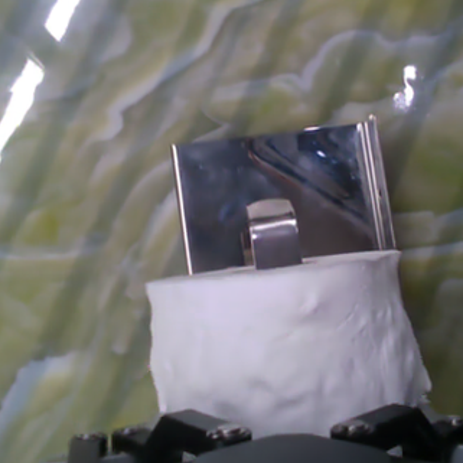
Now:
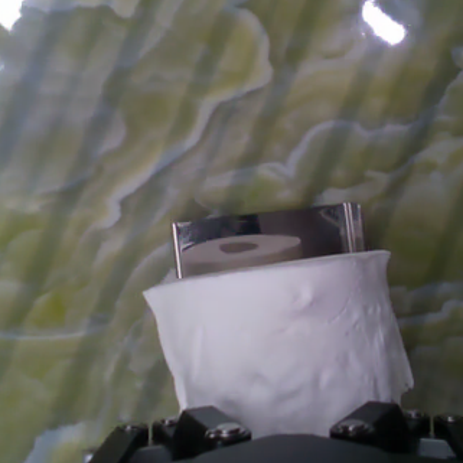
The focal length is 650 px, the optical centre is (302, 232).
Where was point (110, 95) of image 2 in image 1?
[116, 0]
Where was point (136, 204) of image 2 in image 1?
[140, 114]
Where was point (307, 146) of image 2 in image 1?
[326, 57]
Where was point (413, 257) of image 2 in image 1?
[441, 179]
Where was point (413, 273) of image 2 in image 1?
[441, 197]
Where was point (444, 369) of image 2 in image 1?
out of view
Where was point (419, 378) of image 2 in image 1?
[449, 315]
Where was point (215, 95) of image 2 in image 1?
[227, 2]
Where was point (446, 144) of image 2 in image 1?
out of view
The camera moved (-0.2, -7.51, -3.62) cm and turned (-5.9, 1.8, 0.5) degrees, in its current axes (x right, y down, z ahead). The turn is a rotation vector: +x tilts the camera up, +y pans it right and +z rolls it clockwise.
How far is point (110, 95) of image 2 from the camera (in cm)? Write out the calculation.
Match in image 1: (116, 0)
Lens distortion: small
Corrected for the turn = (116, 0) rotated by (5.9, -1.8, -0.5) degrees = (83, -80)
Shift in y = -80 − 95 = -175 px
Pixels from centre = -80 − 232 = -312 px
Depth = (focal length × move down − pixels from centre × move ahead) / shift = (650 × (-7.51) − (-312) × (-3.62)) / (-175) = (-4881.5 − 1129.44) / (-175) = -6010.94 / (-175) = 34.3 cm
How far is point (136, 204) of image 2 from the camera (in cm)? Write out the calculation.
Match in image 1: (140, 114)
Lens distortion: small
Corrected for the turn = (140, 114) rotated by (5.9, -1.8, -0.5) degrees = (112, 44)
Shift in y = 44 − 204 = -160 px
Pixels from centre = 44 − 232 = -188 px
Depth = (focal length × move down − pixels from centre × move ahead) / shift = (650 × (-7.51) − (-188) × (-3.62)) / (-160) = (-4881.5 − 680.56) / (-160) = -5562.06 / (-160) = 34.8 cm
